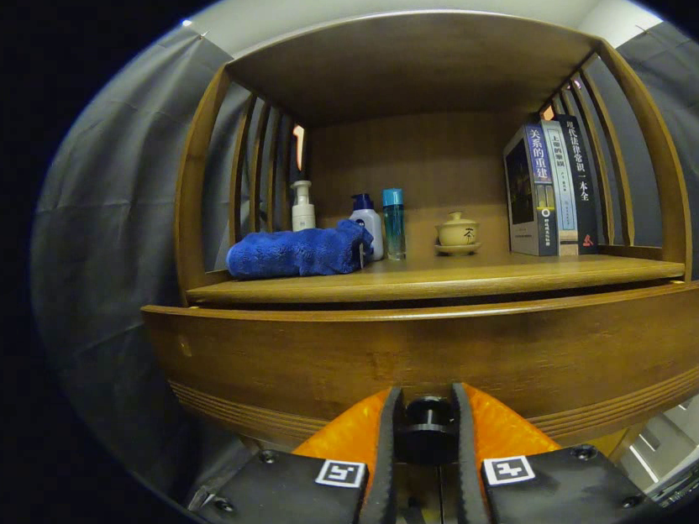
For my depth test, please say which of pixel (x=435, y=123) and pixel (x=579, y=336) is the farther object. Tell me briefly. Answer: Pixel (x=435, y=123) is deeper.
Need depth of pixel (x=313, y=381) from the camera. Tell me briefly. Answer: Somewhere near 171 millimetres.
At what distance from the camera does pixel (x=428, y=233) appear? Tell me briefly. Answer: 565 millimetres, roughly.
